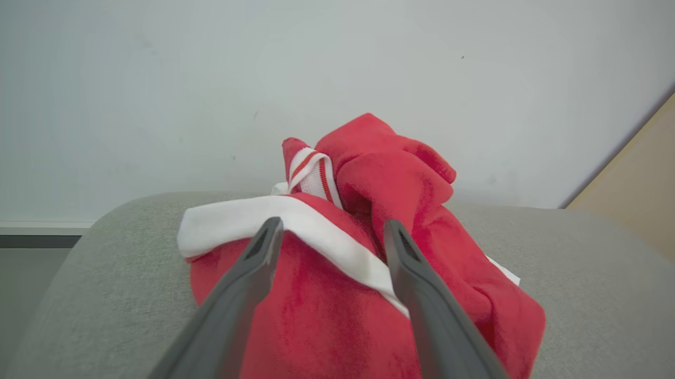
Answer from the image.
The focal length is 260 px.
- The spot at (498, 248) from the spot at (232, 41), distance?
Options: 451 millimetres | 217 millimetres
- 451 millimetres
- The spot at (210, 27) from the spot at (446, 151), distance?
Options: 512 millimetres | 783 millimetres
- 512 millimetres
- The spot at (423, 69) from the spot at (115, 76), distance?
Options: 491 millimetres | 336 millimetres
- 491 millimetres
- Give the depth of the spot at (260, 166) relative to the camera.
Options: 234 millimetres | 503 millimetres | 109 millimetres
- 503 millimetres
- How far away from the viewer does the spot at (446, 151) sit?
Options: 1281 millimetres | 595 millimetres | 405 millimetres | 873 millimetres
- 595 millimetres
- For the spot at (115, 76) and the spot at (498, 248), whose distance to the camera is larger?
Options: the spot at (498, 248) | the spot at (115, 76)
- the spot at (115, 76)
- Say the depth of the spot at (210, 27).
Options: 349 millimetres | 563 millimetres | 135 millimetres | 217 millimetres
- 349 millimetres
